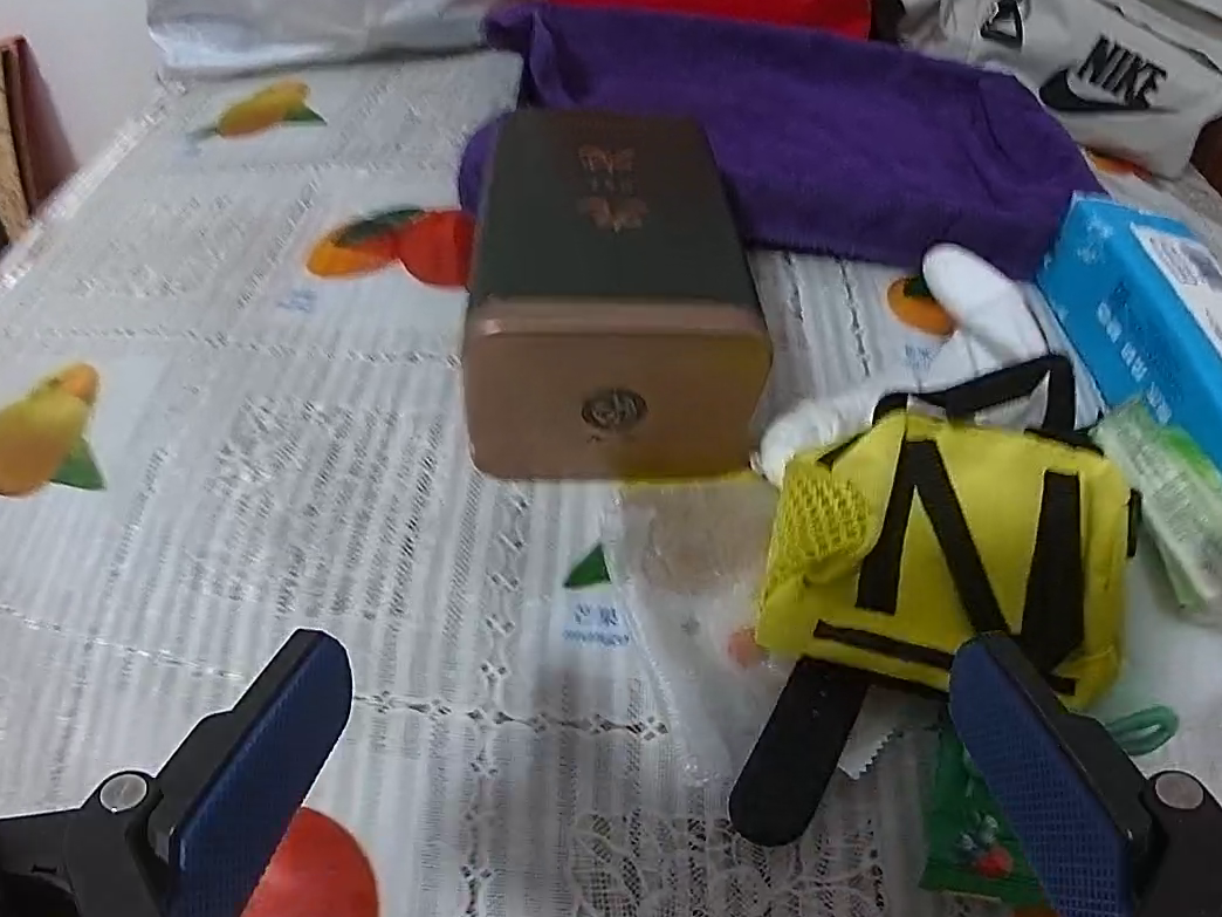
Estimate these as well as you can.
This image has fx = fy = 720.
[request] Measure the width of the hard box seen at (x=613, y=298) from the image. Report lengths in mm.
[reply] 76
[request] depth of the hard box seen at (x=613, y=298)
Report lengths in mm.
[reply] 180
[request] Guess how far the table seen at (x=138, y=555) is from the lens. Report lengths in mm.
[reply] 176
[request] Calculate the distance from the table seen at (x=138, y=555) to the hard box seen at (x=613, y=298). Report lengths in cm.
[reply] 16.3
